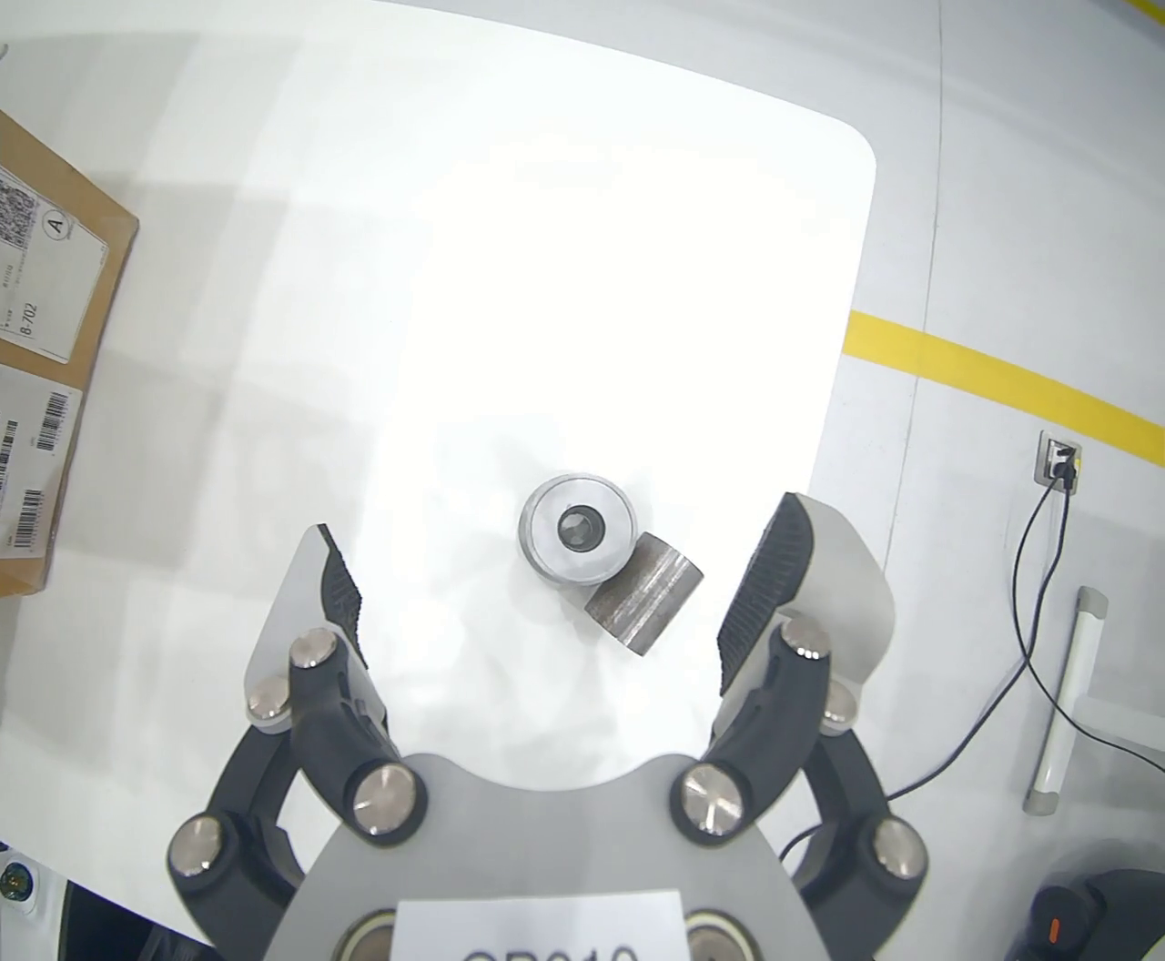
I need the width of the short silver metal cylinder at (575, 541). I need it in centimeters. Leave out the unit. 5.0
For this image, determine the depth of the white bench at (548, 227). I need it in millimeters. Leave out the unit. 253
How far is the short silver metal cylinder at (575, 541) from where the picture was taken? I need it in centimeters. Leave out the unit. 19.1
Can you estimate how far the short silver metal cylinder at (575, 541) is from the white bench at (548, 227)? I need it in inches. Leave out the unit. 7.4
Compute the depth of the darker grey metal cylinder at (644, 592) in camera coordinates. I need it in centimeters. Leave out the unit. 20.7
